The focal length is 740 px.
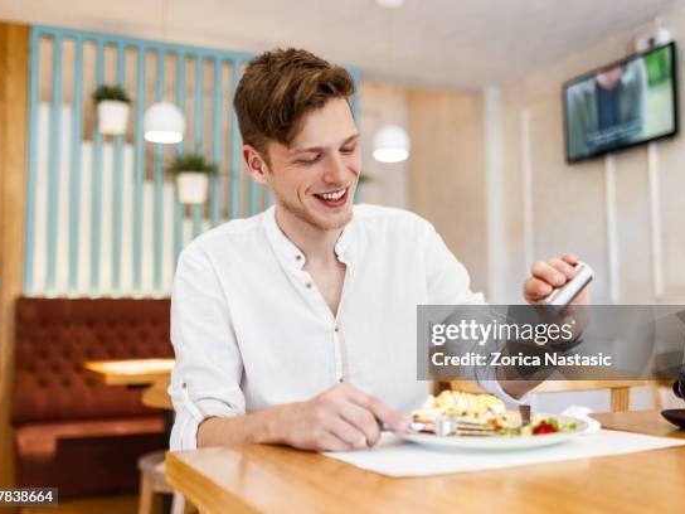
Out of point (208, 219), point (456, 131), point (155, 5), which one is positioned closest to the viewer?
point (155, 5)

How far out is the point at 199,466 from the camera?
2.76ft

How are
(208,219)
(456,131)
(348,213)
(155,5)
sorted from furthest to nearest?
(456,131) → (208,219) → (155,5) → (348,213)

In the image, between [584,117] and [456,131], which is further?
[456,131]

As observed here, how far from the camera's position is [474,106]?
20.7 feet

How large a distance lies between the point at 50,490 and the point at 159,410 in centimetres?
90

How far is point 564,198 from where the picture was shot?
5.40 meters

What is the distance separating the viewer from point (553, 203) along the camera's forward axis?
553 centimetres

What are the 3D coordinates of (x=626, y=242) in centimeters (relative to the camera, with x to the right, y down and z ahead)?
(187, -10, 484)

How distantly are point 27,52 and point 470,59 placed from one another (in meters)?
3.06

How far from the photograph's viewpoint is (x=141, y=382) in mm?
3170

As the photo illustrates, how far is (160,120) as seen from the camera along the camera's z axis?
385 centimetres

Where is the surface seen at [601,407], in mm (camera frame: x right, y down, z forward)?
(1783, 1037, 5066)

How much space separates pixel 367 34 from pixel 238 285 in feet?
12.5

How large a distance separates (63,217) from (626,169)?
3700 mm

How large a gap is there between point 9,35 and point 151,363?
2496 mm

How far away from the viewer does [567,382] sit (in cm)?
178

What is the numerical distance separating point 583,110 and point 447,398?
4.46 m

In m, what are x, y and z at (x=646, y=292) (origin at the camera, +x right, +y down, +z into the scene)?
(1.94, 0.23, 4.68)

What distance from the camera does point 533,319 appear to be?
119cm

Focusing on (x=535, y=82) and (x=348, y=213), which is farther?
(x=535, y=82)

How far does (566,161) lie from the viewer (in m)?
5.36

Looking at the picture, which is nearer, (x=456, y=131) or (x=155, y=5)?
(x=155, y=5)
